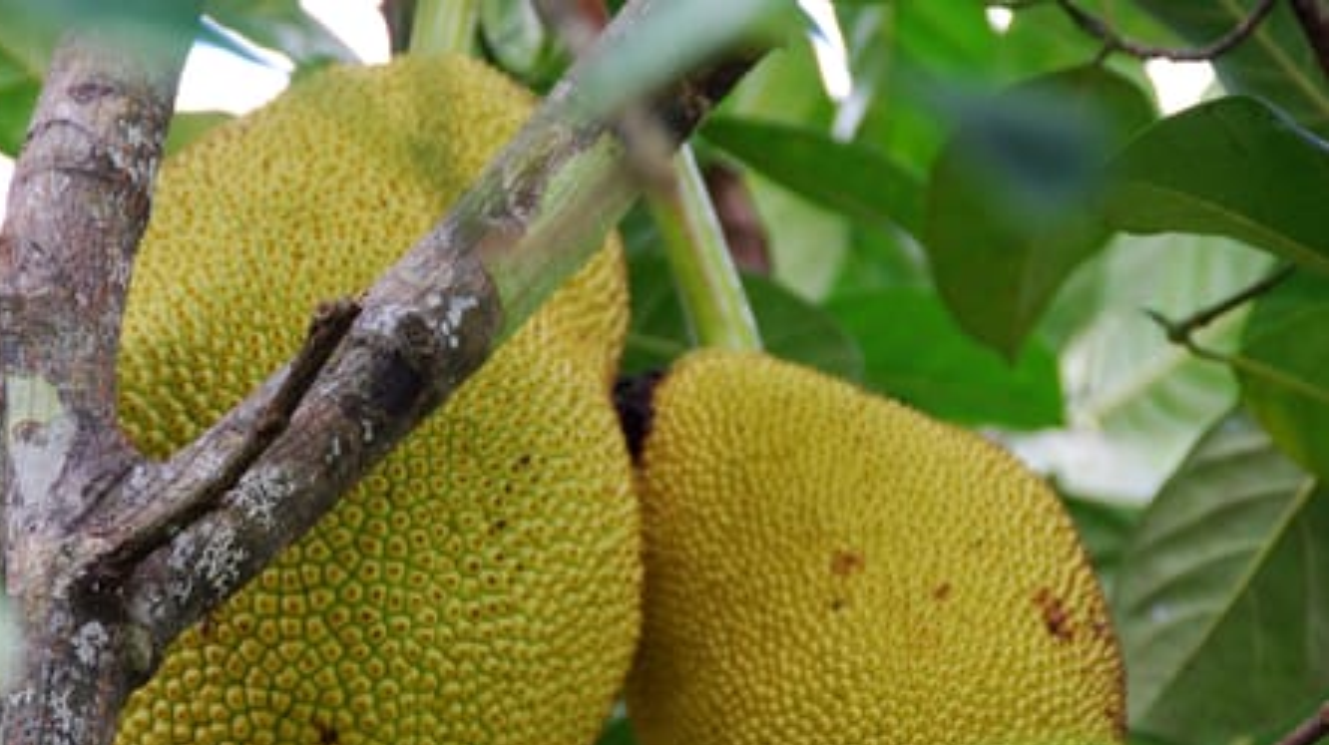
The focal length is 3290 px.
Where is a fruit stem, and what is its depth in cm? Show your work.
Position in the image: (701, 261)
Edge pixels: (671, 160), (731, 348)
Apparent size = √((731 − 671)² + (348 − 160)²) = 197 px
True size ≈ 9.6 cm
Depth = focal length × true size ÷ apparent size = 3290 × 9.6 ÷ 197 = 160.3 cm
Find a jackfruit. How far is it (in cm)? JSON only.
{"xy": [414, 555], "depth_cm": 130.5}
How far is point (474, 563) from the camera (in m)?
1.319
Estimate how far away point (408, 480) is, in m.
1.310
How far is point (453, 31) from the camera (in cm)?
153.5
